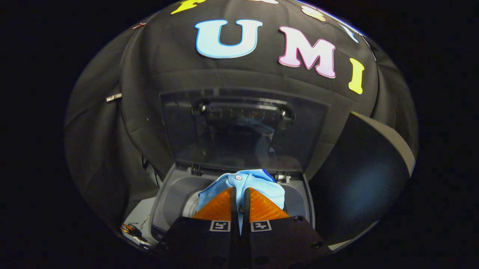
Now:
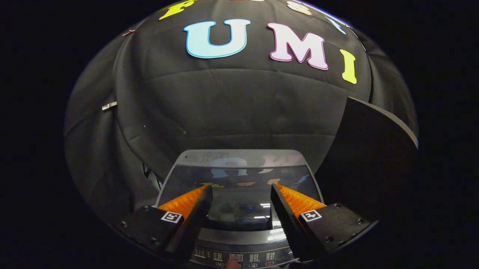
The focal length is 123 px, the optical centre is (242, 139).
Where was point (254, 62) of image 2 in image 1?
[262, 65]
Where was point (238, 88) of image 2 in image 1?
[247, 86]
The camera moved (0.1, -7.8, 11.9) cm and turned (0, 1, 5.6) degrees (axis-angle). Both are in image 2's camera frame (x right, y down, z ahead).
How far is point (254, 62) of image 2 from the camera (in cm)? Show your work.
In image 1: (262, 65)
Lens distortion: too large to triangulate
Depth by eye ~ 34.5 cm
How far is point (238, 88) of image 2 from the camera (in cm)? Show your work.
In image 1: (247, 86)
Lens distortion: too large to triangulate
Depth by eye ~ 39.7 cm
